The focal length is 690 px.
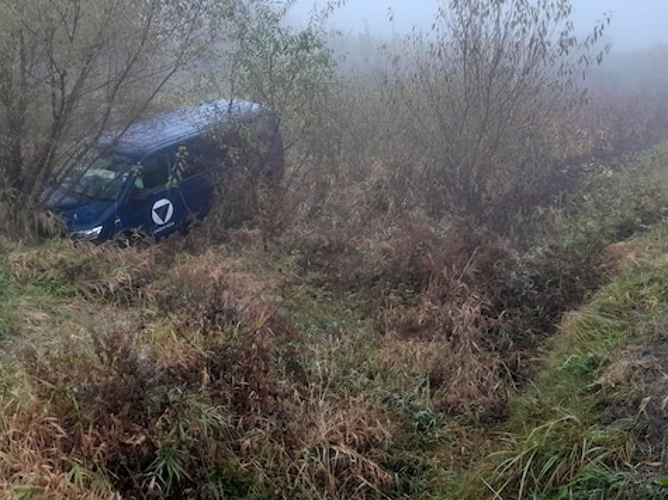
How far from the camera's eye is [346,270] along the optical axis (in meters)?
8.34

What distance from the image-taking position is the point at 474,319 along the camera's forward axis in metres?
6.65

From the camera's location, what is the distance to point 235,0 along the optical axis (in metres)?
9.71

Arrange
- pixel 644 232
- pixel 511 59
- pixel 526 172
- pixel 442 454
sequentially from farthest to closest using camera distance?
1. pixel 526 172
2. pixel 511 59
3. pixel 644 232
4. pixel 442 454

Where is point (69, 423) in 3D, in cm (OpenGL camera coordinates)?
(-158, -104, -424)

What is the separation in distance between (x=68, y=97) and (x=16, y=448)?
5870mm

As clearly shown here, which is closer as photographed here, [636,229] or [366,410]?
[366,410]

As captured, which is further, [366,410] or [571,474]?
[366,410]

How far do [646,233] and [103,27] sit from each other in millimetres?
7074

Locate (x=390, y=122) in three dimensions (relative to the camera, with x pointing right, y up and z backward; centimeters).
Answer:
(106, 239, -1292)

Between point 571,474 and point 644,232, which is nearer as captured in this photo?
point 571,474

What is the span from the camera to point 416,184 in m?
11.7

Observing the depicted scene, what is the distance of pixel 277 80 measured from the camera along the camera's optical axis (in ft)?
33.8

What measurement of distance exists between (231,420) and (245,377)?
0.36 metres

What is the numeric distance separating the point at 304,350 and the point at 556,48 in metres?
6.84

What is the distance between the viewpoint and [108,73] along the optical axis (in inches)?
352

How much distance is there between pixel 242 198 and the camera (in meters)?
10.4

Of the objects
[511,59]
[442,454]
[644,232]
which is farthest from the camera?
[511,59]

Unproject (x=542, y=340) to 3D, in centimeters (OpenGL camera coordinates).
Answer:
(198, -86, -646)

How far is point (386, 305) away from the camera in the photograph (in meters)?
7.42

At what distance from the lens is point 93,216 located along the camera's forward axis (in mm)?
8958

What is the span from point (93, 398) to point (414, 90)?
8.75 metres

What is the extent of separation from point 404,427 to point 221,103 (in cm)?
694
